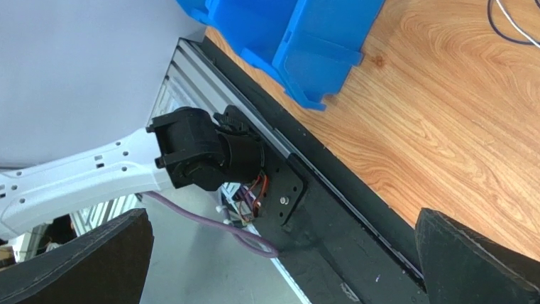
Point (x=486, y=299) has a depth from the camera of 4 inches.
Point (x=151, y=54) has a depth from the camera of 32 inches.
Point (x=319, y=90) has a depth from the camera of 20 inches.
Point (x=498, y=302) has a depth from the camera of 3 inches.
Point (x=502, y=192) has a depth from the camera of 15 inches.
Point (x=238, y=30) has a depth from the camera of 22 inches.
